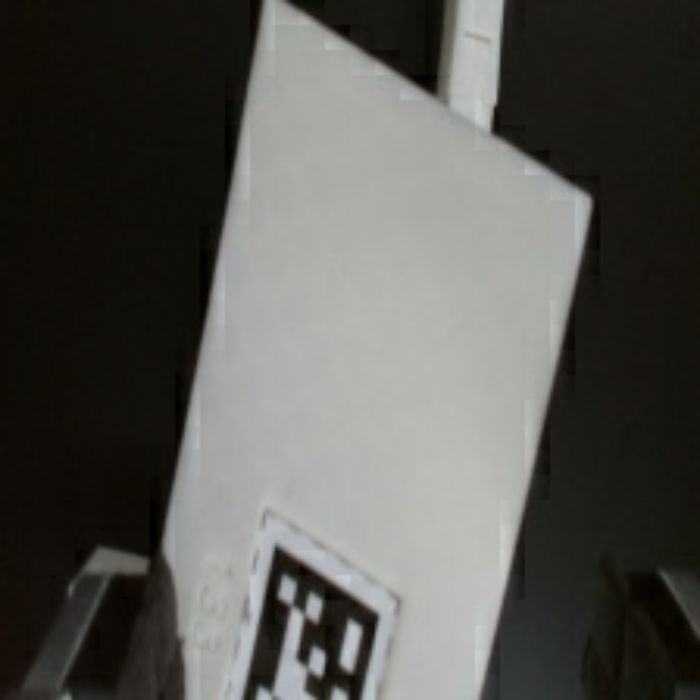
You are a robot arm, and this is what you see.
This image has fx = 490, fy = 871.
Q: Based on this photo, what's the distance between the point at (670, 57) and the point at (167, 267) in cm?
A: About 26.4 centimetres apart.
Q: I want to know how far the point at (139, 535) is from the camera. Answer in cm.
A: It's roughly 25.6 centimetres from the lens.
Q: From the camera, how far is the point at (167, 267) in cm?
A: Close to 24.8 centimetres.
